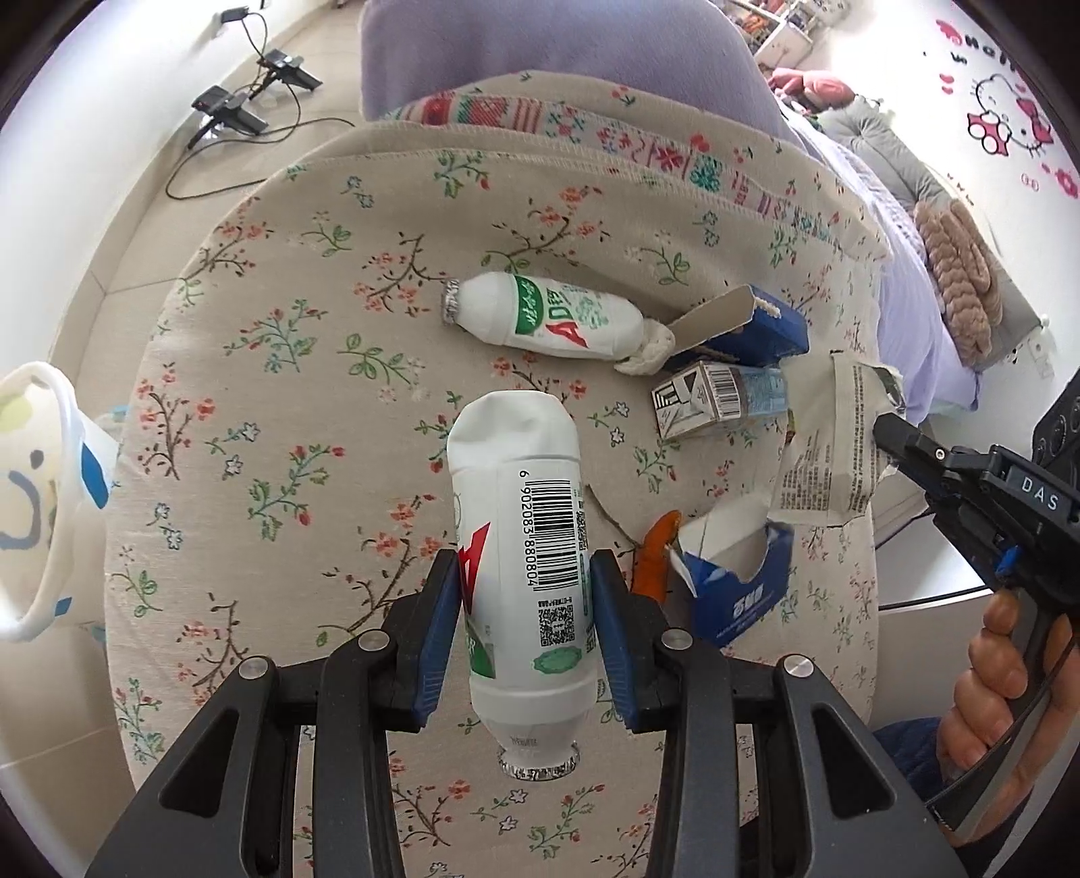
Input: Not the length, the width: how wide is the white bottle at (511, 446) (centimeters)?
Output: 3.3cm
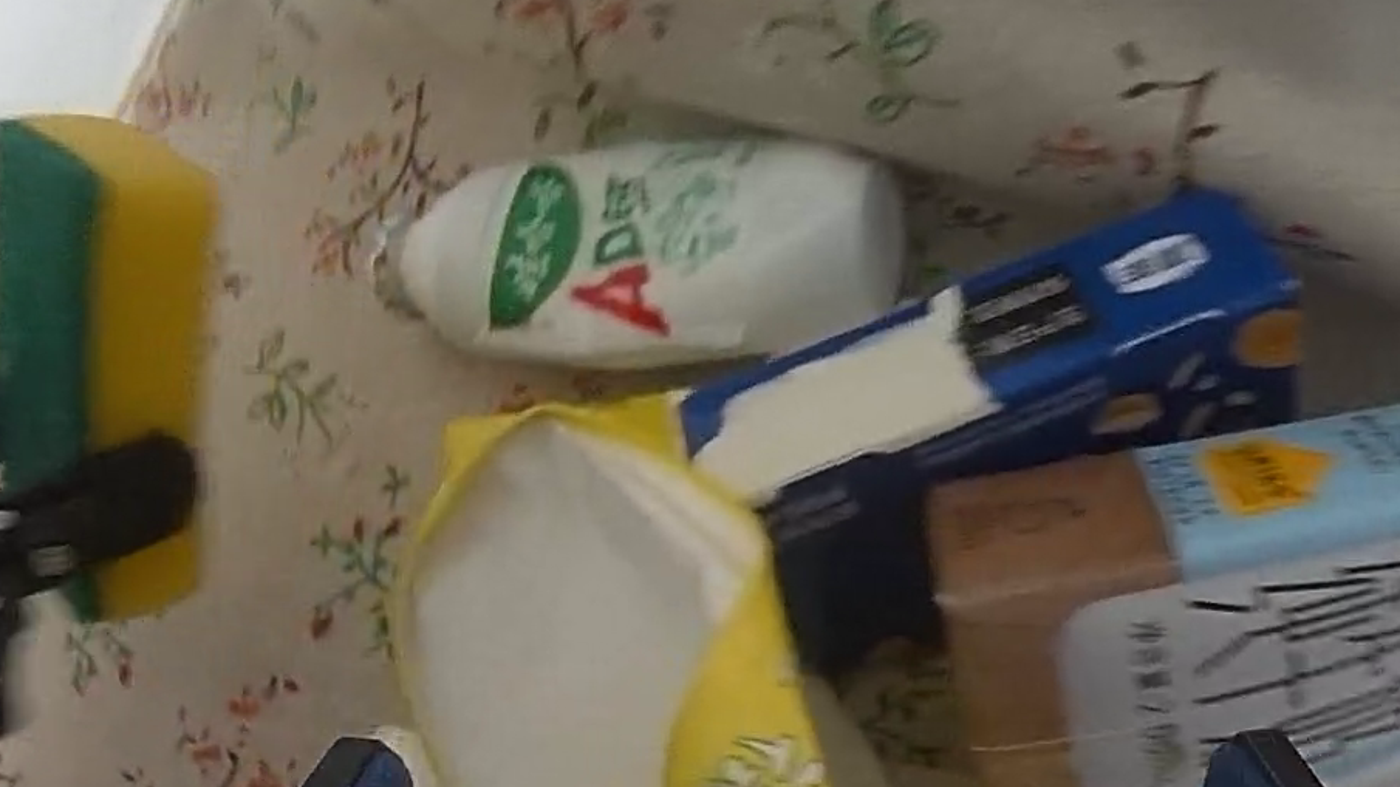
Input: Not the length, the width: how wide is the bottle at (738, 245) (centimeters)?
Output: 4.6cm
